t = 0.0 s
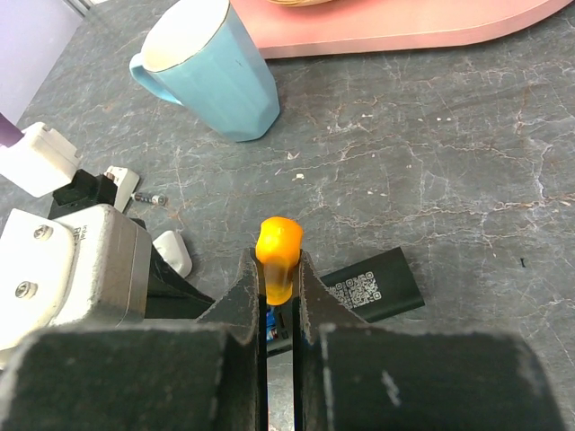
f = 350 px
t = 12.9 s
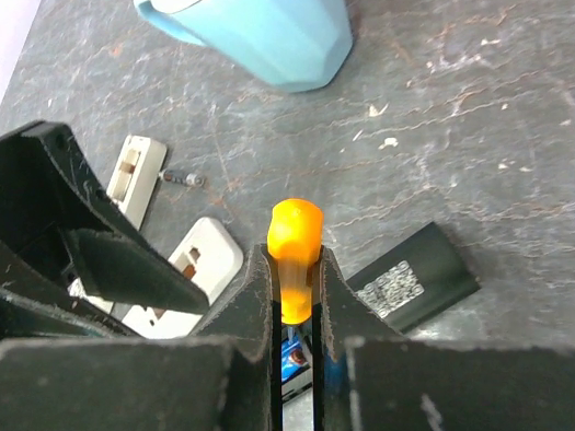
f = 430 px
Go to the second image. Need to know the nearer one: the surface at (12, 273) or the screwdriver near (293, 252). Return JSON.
{"value": "screwdriver near (293, 252)"}
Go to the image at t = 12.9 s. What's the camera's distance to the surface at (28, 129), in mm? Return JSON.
{"value_mm": 208}
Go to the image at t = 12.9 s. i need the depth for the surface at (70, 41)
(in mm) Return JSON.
{"value_mm": 533}
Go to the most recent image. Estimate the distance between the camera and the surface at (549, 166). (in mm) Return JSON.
{"value_mm": 197}
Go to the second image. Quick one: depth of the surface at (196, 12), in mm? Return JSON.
{"value_mm": 203}
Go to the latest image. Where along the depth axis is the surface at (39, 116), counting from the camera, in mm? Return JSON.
{"value_mm": 526}
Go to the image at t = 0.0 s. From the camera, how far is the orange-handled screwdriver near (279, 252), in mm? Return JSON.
{"value_mm": 117}
